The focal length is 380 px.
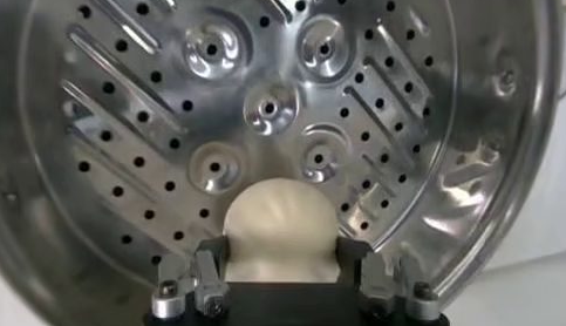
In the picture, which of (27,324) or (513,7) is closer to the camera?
(513,7)

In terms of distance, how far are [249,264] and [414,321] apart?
10.6 cm

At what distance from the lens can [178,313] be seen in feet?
0.454

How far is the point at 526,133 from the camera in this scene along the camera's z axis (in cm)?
22.9

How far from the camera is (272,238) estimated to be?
226 millimetres

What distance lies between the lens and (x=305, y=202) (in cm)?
23.2

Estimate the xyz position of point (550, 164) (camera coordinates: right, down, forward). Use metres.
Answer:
(0.364, 0.002, 0.538)

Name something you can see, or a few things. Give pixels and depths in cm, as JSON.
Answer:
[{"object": "bun", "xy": [280, 231], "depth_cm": 22.7}]

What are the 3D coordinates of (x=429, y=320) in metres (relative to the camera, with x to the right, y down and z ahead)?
(0.054, 0.059, 0.146)

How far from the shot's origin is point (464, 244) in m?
0.237

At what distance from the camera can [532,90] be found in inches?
8.77

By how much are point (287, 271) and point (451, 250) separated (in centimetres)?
10.2

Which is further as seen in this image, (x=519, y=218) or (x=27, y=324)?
(x=519, y=218)

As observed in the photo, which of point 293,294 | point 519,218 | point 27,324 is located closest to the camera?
point 293,294

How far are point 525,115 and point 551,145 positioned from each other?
1.218 ft

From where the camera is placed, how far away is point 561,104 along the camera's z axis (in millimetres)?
511

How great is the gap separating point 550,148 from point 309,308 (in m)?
0.522

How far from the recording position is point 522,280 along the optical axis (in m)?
0.544
